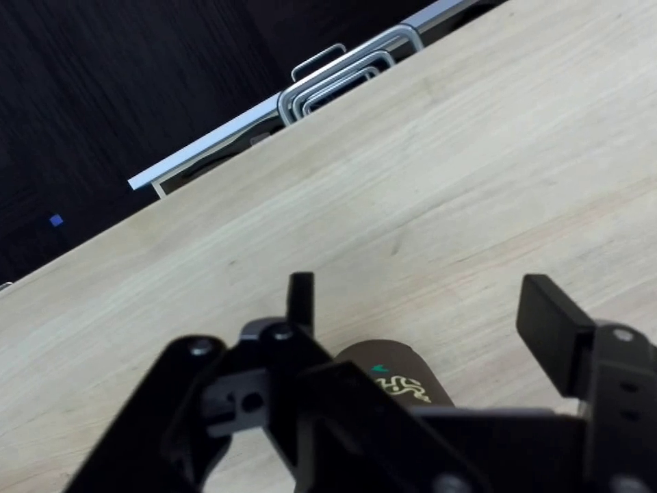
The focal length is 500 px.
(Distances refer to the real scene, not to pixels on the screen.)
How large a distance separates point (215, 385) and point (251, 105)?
3.322 ft

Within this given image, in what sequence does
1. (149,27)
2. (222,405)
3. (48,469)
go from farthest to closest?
(149,27)
(48,469)
(222,405)

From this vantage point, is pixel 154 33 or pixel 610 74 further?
pixel 154 33

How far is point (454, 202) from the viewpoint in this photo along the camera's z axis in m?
0.241

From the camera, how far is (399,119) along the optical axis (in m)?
0.232

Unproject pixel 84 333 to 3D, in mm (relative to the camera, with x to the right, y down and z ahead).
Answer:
(-125, 45, 258)

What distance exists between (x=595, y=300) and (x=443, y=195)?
0.095m

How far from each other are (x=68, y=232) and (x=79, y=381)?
3.210 feet

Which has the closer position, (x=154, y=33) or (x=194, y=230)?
(x=194, y=230)

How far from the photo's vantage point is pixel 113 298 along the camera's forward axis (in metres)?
0.253

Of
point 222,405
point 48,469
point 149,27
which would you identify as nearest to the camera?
point 222,405

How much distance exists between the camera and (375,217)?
0.243m

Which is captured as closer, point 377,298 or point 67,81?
point 377,298

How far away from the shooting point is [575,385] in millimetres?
130

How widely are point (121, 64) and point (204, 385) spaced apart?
1.096m

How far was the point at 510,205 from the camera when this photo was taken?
0.241 metres

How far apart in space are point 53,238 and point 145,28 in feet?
1.654

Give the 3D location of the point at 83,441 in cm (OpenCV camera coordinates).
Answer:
(-13.3, 10.6, 27.3)

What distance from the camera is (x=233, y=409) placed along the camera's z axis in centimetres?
11.4

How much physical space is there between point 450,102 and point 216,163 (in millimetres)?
712

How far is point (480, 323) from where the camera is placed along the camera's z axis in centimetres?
25.6

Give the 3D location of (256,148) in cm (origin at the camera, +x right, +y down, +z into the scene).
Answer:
(-3.4, -4.6, 23.5)

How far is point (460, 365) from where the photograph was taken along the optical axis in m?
0.261
